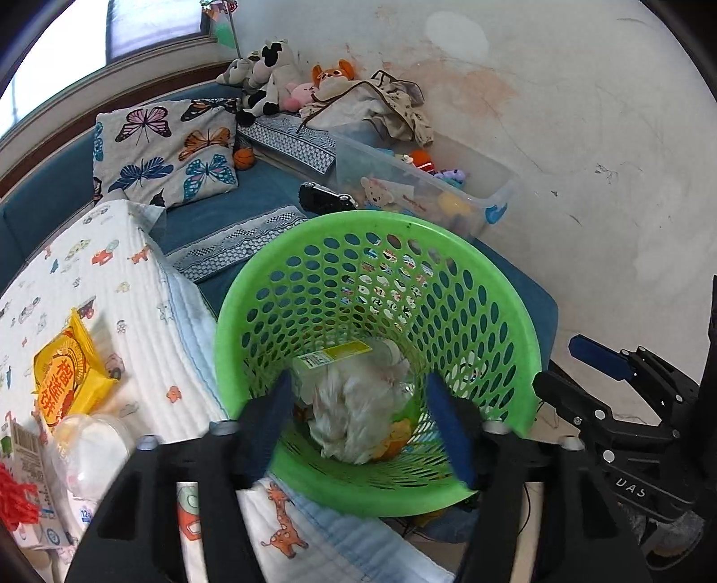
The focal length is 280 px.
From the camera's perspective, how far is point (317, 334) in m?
0.382

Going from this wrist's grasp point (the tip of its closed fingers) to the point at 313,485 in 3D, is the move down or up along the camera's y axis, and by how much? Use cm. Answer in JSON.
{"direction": "down", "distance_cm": 6.9}

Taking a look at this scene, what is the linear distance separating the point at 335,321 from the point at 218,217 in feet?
1.941

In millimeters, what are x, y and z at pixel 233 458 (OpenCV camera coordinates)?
(-36, 44, 65)

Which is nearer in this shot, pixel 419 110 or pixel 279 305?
pixel 279 305

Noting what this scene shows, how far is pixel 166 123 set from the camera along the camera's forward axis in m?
0.634

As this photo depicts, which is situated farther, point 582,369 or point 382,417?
point 582,369

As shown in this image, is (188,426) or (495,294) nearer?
(188,426)

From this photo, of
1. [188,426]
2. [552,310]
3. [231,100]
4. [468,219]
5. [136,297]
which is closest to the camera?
[188,426]

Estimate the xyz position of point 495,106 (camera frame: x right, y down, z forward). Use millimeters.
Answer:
(365, -525, 519)

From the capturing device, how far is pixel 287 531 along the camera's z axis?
115 millimetres

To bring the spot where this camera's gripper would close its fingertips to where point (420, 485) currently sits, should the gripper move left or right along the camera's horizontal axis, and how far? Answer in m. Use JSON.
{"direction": "right", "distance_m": 0.043}

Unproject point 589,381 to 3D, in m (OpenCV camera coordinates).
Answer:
(0.864, 0.285, 0.727)

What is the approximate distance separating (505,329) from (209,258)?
2.181ft

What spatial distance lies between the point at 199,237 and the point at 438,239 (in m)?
0.672

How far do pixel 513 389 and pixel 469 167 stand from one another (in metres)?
0.689

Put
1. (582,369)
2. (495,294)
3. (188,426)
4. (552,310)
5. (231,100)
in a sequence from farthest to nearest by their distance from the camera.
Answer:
(231,100) → (582,369) → (552,310) → (495,294) → (188,426)

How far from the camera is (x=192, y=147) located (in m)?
0.735

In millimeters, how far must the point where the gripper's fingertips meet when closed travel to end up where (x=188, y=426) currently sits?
117

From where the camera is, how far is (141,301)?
0.189 meters

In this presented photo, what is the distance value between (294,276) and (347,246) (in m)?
0.065

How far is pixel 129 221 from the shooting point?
0.816 ft

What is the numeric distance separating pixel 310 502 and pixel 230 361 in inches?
4.09

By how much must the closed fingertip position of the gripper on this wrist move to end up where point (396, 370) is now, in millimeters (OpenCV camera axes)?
(57, 60, 262)

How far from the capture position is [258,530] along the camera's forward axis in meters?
0.112

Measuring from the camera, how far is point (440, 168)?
2.425 ft

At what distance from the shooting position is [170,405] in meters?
0.145
